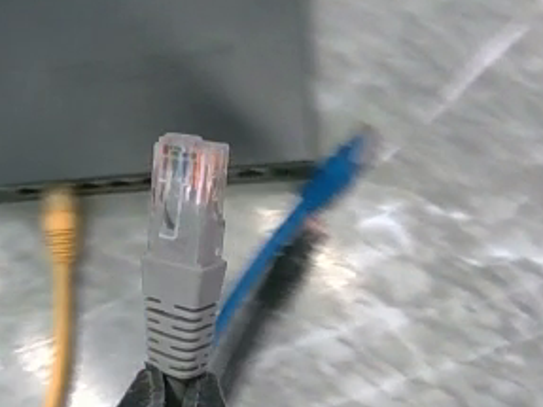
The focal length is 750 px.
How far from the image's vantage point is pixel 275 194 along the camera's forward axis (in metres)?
0.338

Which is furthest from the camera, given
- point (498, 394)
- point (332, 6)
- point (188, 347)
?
point (332, 6)

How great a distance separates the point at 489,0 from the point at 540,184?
87 millimetres

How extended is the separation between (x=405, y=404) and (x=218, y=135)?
13.7cm

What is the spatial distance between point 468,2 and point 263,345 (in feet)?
0.584

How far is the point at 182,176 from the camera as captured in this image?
0.413 feet

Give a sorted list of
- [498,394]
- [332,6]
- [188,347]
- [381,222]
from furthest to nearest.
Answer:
[332,6]
[381,222]
[498,394]
[188,347]

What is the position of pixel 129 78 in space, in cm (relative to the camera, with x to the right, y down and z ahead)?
(-6.3, -5.5, 33.3)

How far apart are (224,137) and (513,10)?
0.141 meters

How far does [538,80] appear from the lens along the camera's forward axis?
34.0cm

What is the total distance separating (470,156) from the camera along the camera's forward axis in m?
0.334

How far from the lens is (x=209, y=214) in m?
0.127

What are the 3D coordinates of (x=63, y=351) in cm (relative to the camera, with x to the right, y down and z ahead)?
(-9.3, 6.6, 32.1)

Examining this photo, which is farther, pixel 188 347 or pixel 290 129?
pixel 290 129

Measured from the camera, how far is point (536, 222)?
0.323 metres

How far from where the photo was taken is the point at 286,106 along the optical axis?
323 millimetres

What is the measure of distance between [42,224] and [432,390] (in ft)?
0.628

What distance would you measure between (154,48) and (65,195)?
7.6cm

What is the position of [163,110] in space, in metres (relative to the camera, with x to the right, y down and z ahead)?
(-0.047, -0.040, 0.327)

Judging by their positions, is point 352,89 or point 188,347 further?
point 352,89

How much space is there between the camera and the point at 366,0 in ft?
1.179

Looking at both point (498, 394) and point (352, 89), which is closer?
point (498, 394)

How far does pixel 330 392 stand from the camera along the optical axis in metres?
0.311
